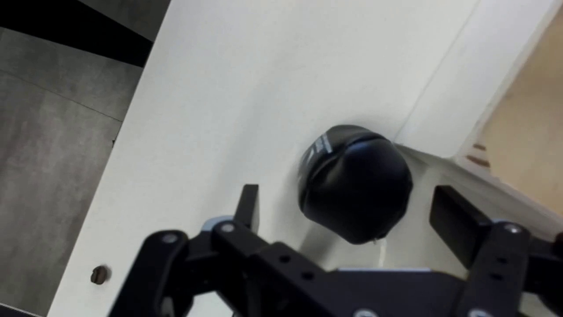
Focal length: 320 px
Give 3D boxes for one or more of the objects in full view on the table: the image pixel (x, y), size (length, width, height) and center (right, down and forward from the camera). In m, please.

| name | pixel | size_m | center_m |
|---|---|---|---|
| black round object | [353, 182] | [0.051, 0.050, 0.049] | [0.035, 0.010, 0.173] |

